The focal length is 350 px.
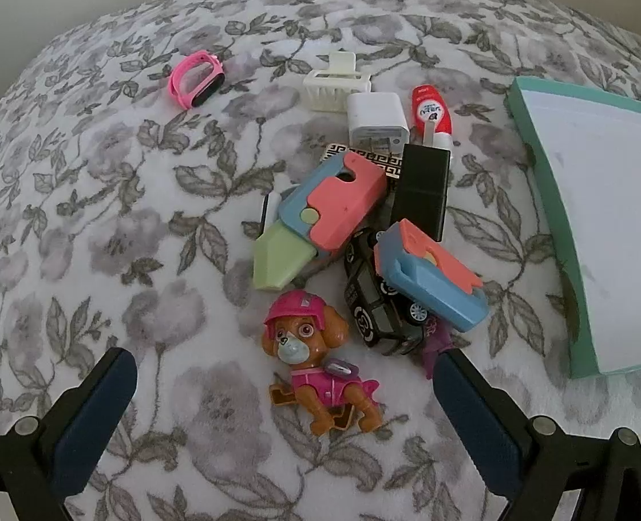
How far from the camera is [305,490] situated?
0.165 metres

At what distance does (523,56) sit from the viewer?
280 mm

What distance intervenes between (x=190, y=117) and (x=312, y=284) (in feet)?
0.661

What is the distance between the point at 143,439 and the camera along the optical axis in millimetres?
183

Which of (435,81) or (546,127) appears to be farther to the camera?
(435,81)

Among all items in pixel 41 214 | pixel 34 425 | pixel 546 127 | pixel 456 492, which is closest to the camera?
pixel 34 425

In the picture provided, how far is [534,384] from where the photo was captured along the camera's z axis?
0.173m

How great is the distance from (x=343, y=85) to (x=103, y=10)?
2.106 ft

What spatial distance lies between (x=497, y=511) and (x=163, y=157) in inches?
14.15

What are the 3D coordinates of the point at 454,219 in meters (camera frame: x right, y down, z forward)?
(0.089, -0.026, 0.221)

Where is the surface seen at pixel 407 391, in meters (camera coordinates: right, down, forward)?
(0.050, 0.073, 0.183)

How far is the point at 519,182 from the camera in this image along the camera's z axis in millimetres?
227

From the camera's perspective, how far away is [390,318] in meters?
0.170

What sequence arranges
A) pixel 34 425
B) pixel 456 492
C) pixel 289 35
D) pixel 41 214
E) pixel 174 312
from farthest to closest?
pixel 289 35 > pixel 41 214 > pixel 174 312 > pixel 456 492 > pixel 34 425

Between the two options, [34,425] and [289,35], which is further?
[289,35]

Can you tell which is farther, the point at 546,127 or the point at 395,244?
the point at 546,127

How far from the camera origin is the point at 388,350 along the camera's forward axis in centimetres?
18.1

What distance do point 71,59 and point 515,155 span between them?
0.657m

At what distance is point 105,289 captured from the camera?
0.230 meters

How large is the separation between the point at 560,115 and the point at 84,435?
0.370 meters

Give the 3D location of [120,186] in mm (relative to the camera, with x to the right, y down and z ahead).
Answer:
(-174, -65, 268)

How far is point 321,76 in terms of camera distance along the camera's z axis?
0.256m

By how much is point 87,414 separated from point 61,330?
211mm
